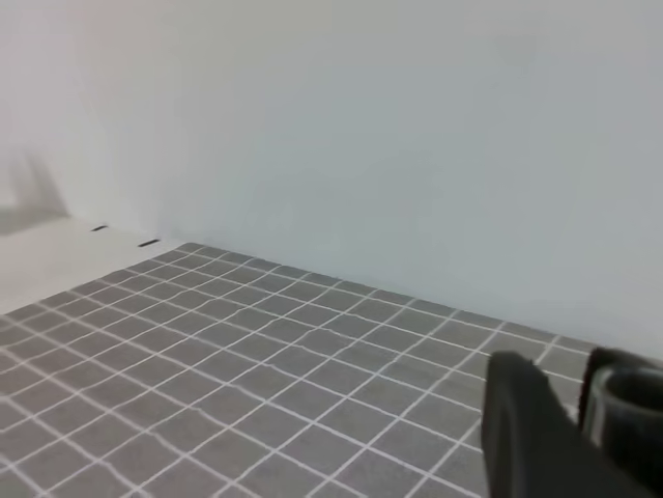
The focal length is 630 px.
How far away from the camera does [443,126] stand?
55.4 centimetres

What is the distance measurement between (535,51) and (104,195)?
2.367 feet

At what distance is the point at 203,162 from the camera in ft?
2.61

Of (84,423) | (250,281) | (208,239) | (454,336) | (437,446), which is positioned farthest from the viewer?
(208,239)

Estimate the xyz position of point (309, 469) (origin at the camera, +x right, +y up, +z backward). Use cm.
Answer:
(-0.7, -12.9, -40.4)

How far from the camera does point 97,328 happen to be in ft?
2.06

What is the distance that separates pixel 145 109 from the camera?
0.84 meters

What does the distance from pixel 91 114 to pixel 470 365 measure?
695 mm

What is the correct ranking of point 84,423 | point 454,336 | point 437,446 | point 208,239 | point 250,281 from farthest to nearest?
point 208,239, point 250,281, point 454,336, point 84,423, point 437,446

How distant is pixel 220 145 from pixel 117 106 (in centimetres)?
21.3

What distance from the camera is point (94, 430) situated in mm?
464

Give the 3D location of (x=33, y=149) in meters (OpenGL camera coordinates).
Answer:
(-0.498, 0.203, -1.103)

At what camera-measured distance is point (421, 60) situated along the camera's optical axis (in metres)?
0.55

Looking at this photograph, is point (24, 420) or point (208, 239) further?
point (208, 239)

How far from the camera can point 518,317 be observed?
0.57 meters

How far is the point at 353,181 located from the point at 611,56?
0.876ft

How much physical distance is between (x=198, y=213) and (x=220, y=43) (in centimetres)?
23.1

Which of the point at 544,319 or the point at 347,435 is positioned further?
the point at 544,319

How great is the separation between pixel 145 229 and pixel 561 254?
0.63m

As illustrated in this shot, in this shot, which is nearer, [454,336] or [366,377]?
[366,377]

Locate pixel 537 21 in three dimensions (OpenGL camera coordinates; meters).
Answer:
(0.160, 0.182, -0.471)

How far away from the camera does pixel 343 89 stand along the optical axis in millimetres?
611

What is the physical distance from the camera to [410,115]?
1.875 ft
